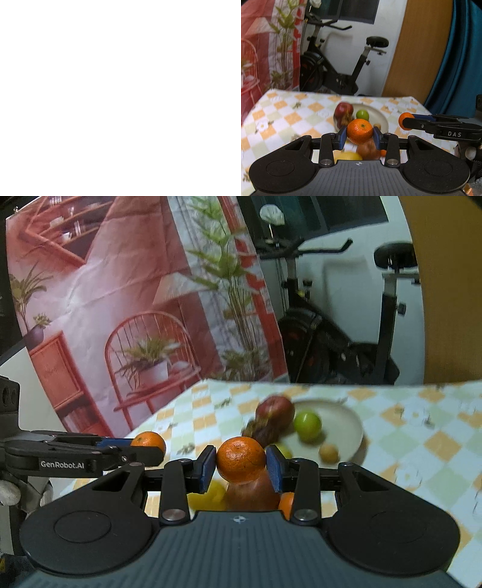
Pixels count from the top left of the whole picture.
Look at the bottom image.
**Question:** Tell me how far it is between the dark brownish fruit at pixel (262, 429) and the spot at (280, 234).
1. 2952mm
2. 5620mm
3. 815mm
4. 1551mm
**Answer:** 4. 1551mm

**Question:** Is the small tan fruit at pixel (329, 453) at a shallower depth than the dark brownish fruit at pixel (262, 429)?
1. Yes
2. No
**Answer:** 1. Yes

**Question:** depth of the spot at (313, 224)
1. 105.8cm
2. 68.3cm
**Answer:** 1. 105.8cm

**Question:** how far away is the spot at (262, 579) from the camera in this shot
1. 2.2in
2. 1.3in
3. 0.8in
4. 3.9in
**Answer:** 2. 1.3in

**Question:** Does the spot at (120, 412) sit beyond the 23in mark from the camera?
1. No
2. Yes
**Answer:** 2. Yes

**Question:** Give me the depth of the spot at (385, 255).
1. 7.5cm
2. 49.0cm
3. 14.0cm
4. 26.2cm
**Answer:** 2. 49.0cm

